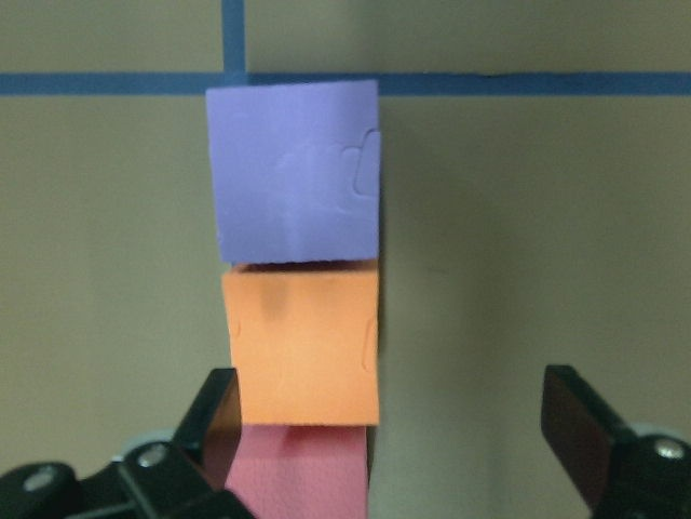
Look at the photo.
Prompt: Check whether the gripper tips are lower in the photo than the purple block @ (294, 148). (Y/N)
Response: Y.

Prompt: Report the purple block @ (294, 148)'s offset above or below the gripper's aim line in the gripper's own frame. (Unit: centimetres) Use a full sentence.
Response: The TCP, moving up or down in the tool frame to center on the purple block @ (294, 148), needs to go 7.1 centimetres up.

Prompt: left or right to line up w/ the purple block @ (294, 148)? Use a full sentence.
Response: Measured against the claw, the purple block @ (294, 148) lies left.

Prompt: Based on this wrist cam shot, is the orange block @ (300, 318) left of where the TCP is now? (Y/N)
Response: Y

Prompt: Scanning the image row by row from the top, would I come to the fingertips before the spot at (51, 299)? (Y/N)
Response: N.

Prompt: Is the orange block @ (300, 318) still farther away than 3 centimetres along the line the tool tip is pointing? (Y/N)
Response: N

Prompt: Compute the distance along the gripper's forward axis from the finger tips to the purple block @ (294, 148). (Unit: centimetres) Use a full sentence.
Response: The forward distance from the fingertips along the approach axis to the purple block @ (294, 148) is 1.2 centimetres.

